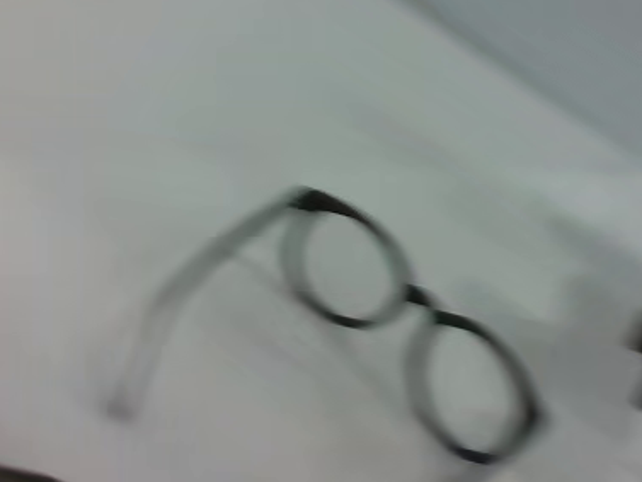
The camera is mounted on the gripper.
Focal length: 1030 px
[request] Tell me how far into the scene the point at 261,58 sits, measured from the camera. A rough figure will do.
[reply] 70 centimeters
[request] How far away from the viewer does the point at 126,361 sit? A rough figure will do.
[reply] 41 centimeters
[request] From the camera's point of view, which is nearer: the point at 157,281 or the point at 494,271?
[reply] the point at 157,281
[request] The point at 126,361 to the point at 271,372, how far? A rough figure will do.
[reply] 7 centimeters
[request] Calculate the distance from the point at 494,271 to the point at 118,181. A rough figure will do.
[reply] 24 centimeters
[request] camera to the point at 118,181 distance pls
A rough figure will do.
[reply] 50 centimeters
[request] How far off is the point at 407,460 from whoever took this picture? A rough figure will do.
[reply] 44 centimeters
